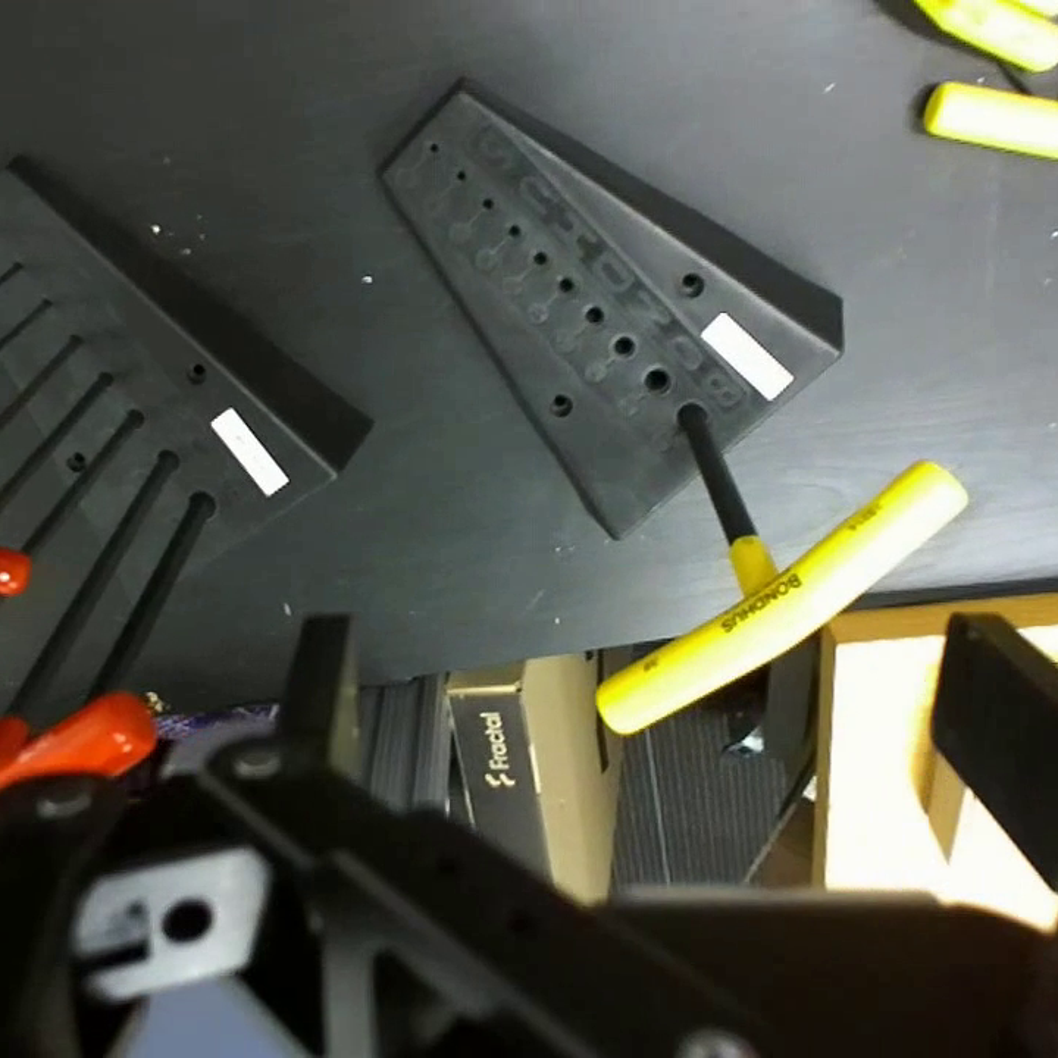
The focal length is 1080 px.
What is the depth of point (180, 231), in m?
0.49
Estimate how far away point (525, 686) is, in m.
0.71
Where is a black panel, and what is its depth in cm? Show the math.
Position in the image: (587, 360)
Opposite edges: (452, 88), (741, 438)
Span in the image = √((741 - 452)² + (438 - 88)²) = 454 px
Physical span ≈ 19.4 cm
Depth = focal length · physical span / span in the image = 1080 · 19.4 / 454 = 46.1 cm
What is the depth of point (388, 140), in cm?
46.7
